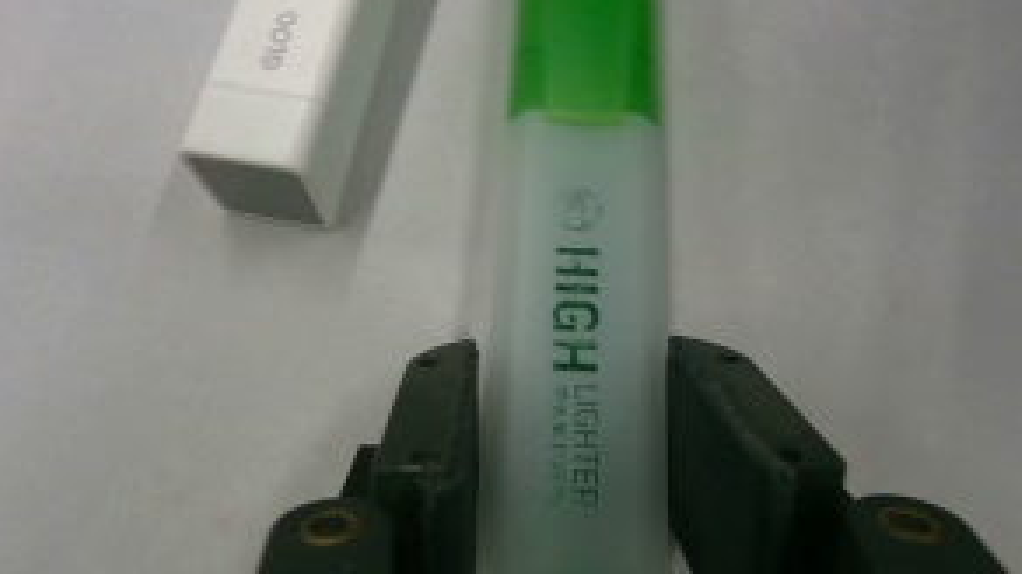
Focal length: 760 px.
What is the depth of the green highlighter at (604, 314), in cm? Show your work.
Physical size ~ 2.2 cm
Edges: (493, 315), (668, 314)
Size in the image = sqrt((668 - 493)**2 + (315 - 314)**2) = 175 px
Distance from the camera = focal length * physical size / size in the image = 760 * 2.2 / 175 = 9.6 cm
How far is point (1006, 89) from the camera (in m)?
0.134
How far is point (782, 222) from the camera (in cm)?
12.5
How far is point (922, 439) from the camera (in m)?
0.113
